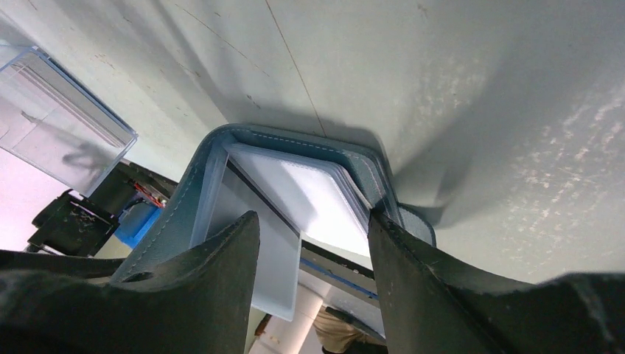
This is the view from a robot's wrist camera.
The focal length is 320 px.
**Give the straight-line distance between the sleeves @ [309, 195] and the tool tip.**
0.4 inches

